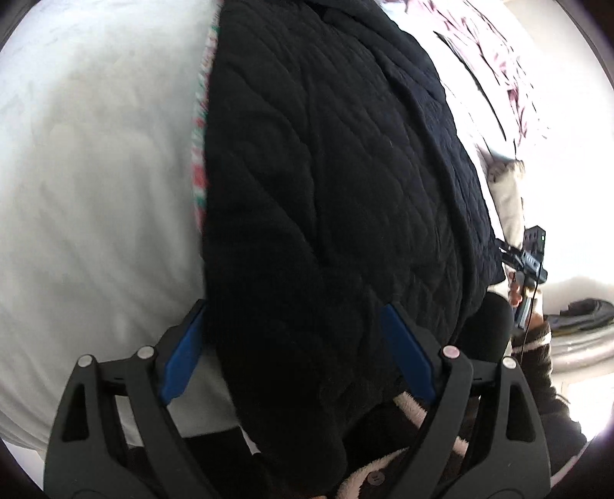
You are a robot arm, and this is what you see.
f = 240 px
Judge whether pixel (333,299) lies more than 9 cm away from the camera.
yes
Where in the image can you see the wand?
not in this picture
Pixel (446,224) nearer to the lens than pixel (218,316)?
no
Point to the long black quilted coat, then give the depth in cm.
(326,172), 12.8 cm
